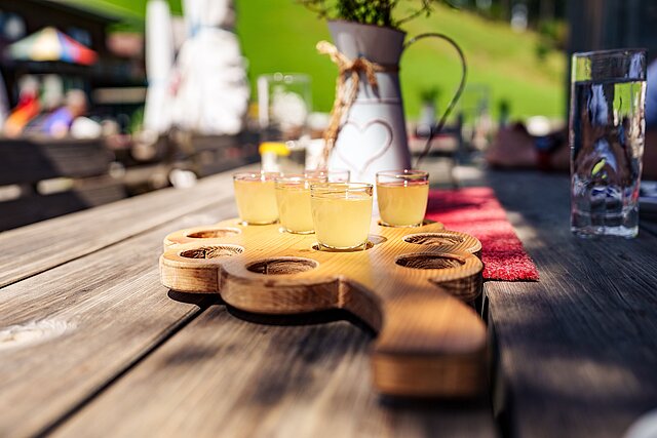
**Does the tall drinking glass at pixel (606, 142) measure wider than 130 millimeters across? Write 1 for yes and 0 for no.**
0

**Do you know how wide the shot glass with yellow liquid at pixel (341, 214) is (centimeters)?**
4.3

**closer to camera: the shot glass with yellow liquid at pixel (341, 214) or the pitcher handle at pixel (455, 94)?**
shot glass with yellow liquid

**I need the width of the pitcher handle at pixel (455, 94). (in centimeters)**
7.0

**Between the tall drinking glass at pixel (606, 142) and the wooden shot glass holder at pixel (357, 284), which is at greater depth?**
tall drinking glass

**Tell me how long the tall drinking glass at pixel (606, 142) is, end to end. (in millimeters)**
159

